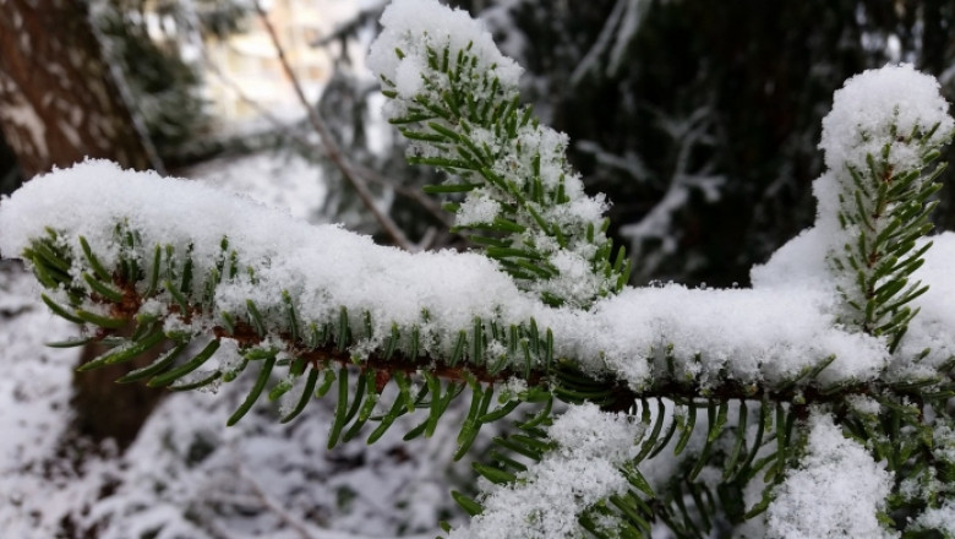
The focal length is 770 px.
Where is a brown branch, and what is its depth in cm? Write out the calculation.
Location: (484, 374)
Edge pixels: (104, 331), (906, 392)
Apparent size = √((906 - 104)² + (392 - 331)²) = 804 px
Real size ≈ 19.0 cm
Depth = focal length × real size / apparent size = 770 × 19.0 / 804 = 18.2 cm
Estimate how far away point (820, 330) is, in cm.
18.6
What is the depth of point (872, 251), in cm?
18.2
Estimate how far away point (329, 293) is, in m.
0.17
